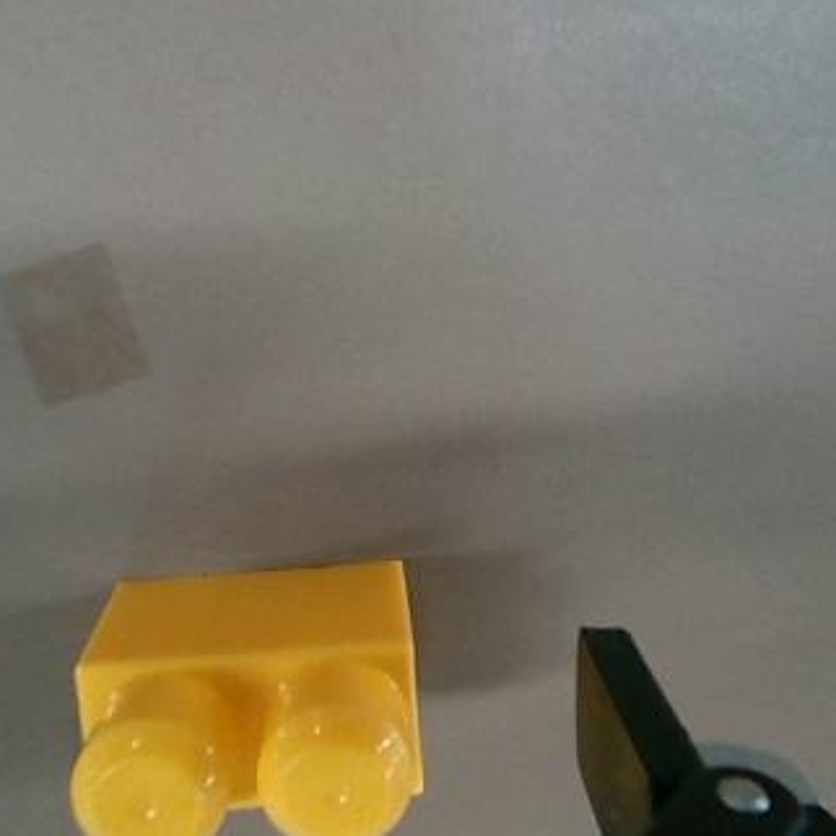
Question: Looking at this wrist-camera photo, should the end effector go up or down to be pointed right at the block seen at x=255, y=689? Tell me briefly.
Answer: Direction: down.

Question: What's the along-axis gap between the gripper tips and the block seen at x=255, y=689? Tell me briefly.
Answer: About 2 cm along the axis.

